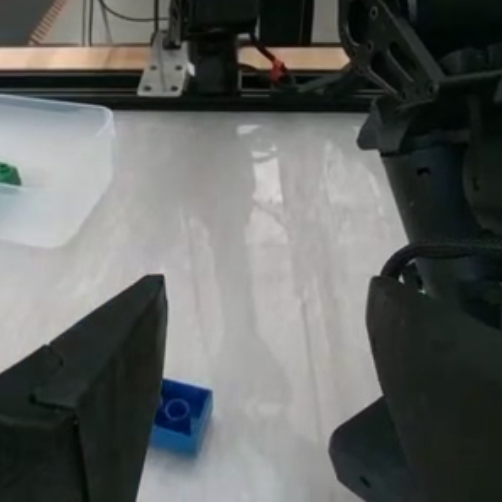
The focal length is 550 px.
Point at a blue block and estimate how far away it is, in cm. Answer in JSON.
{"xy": [183, 416], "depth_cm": 31.3}
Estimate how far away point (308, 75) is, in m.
0.65
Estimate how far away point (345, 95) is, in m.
0.60
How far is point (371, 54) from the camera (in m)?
0.21
